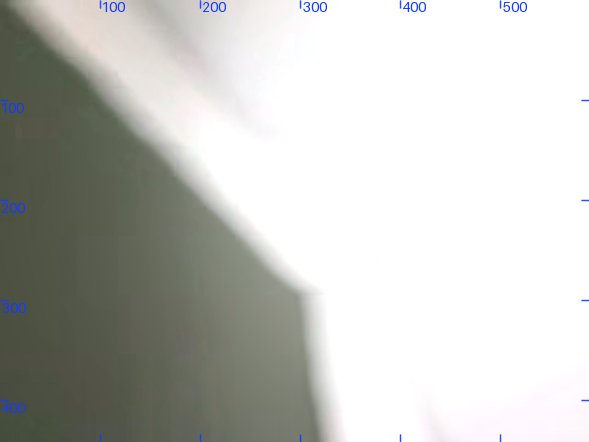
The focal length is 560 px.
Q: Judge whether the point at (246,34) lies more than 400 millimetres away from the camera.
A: Yes
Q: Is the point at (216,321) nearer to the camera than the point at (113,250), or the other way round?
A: point at (113,250)
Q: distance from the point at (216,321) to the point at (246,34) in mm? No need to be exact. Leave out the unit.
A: 433
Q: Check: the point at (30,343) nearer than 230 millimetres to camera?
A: No
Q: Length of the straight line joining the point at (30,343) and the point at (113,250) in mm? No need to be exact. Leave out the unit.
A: 124
